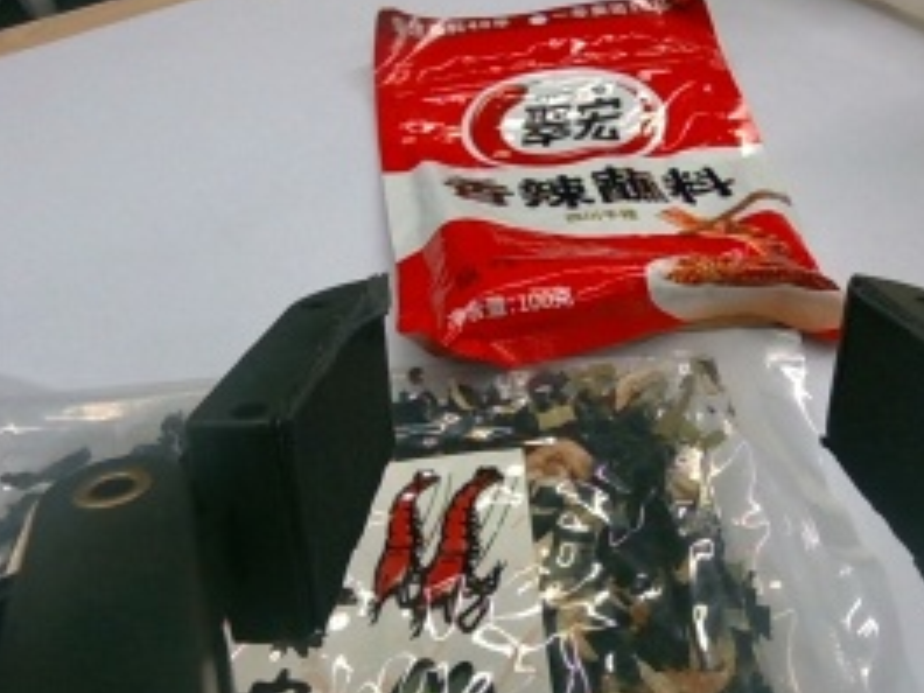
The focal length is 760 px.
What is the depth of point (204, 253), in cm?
27.0
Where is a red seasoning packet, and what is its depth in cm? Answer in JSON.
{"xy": [593, 222], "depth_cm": 26.8}
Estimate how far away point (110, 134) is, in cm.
31.8
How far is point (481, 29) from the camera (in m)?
0.349
